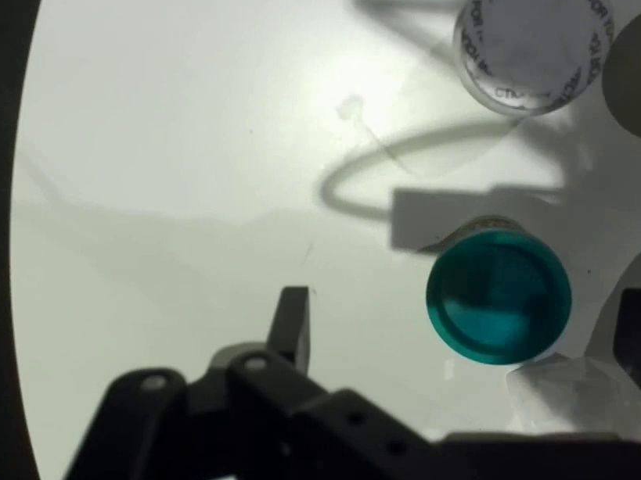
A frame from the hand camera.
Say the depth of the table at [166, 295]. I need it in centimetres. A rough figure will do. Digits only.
31
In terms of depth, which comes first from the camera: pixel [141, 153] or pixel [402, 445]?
pixel [402, 445]
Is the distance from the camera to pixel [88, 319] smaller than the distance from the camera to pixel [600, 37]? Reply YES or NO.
NO
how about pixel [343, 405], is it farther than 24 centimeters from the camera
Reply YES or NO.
NO
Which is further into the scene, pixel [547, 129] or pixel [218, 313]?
pixel [218, 313]
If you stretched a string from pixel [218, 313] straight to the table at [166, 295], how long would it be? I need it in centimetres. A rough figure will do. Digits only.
3
